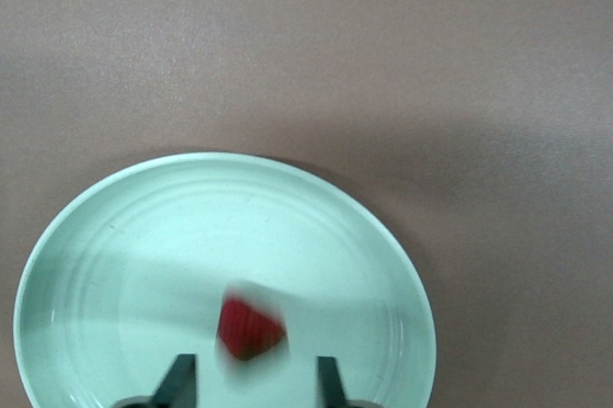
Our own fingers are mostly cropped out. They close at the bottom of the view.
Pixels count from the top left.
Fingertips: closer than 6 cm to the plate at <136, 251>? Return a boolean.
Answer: false
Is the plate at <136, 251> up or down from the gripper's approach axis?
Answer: up
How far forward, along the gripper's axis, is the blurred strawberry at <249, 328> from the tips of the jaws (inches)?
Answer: 1.5 in
